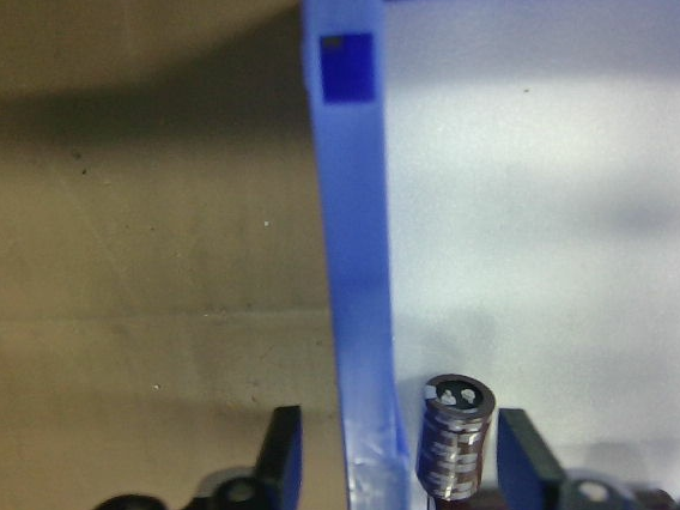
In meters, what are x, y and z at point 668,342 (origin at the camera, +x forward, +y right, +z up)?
(0.267, 0.160, -0.043)

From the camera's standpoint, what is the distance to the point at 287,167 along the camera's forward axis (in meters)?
0.23

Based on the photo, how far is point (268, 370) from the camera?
0.875 feet

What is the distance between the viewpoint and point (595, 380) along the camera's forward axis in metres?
0.28

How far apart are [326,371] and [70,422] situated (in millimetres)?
129

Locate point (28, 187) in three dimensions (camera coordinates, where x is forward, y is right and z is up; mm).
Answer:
(225, -126, 27)

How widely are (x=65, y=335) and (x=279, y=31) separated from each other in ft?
0.54

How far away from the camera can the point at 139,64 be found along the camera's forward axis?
0.685ft

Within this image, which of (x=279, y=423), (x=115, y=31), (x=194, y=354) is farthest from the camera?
(x=194, y=354)

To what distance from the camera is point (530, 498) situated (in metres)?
0.12

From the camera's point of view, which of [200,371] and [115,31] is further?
[200,371]

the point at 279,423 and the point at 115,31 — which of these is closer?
the point at 279,423

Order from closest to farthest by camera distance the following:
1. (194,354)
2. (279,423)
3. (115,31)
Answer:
(279,423)
(115,31)
(194,354)

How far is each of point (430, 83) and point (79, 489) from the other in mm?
266

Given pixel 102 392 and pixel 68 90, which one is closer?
pixel 68 90

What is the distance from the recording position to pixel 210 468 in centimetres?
28.9

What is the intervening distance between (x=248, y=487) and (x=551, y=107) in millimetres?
182

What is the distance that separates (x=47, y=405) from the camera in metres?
0.27

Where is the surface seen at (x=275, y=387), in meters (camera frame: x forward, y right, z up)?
(0.271, -0.031, -0.065)

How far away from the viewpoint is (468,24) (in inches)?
8.07

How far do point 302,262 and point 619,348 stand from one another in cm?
16.0

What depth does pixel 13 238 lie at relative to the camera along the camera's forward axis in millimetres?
234

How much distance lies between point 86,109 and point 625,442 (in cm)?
30.4
